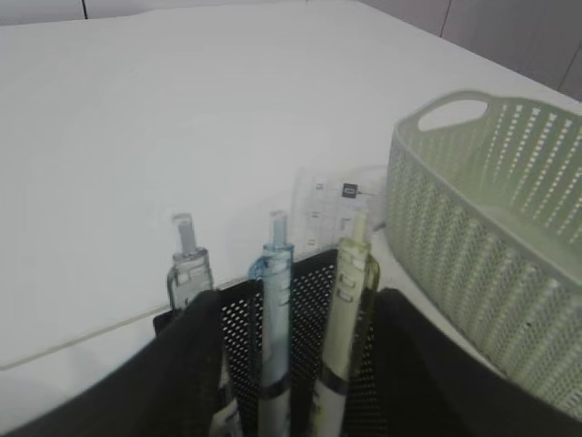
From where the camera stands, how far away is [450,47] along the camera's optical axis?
2.257ft

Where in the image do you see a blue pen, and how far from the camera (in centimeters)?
[275,299], 15.3 centimeters

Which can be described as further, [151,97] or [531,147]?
[151,97]

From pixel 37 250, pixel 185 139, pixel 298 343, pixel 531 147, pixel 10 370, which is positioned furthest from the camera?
pixel 185 139

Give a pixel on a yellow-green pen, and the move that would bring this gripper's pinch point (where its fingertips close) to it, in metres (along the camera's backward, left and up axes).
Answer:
[352, 283], offset (-0.027, -0.018, 0.005)

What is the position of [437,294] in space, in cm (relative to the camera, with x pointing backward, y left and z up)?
(-27.9, -9.1, -5.7)

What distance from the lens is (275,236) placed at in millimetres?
155

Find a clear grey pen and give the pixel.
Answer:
(188, 267)

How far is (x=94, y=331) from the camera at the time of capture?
0.858 feet

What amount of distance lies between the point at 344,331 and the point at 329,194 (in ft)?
0.153

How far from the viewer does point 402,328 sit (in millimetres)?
95

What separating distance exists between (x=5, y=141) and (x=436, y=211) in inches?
14.89

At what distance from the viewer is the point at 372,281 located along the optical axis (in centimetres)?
15.1

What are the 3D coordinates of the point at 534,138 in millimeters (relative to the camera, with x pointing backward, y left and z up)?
(-343, -184, 49)

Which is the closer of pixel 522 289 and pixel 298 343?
pixel 298 343

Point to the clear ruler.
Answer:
[331, 205]

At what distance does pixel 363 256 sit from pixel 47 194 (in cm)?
29.9

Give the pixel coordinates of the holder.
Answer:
[313,290]

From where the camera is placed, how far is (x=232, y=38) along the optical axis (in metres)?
0.657

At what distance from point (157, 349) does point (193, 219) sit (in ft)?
0.847

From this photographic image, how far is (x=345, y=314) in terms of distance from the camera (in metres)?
0.148

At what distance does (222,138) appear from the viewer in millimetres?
438
